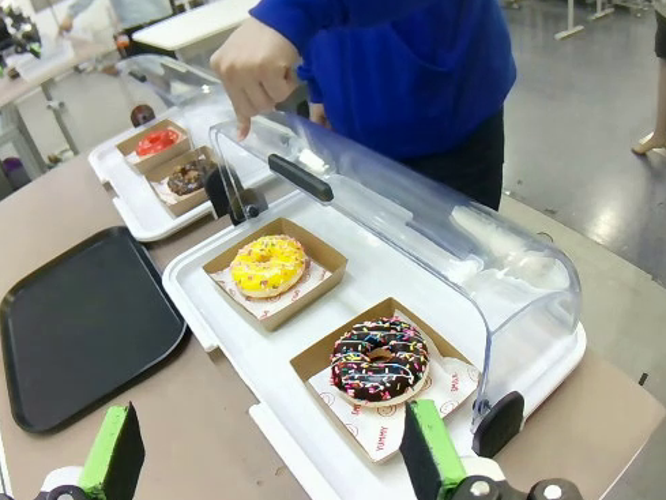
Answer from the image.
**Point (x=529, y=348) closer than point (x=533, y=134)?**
Yes.

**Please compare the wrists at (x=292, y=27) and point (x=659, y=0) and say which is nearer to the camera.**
The wrists at (x=292, y=27) is the nearer one.

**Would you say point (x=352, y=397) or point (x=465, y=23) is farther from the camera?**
Point (x=465, y=23) is more distant.

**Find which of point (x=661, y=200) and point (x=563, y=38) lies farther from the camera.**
It would be point (x=563, y=38).

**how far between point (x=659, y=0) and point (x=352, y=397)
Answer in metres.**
Estimated: 2.085 meters.

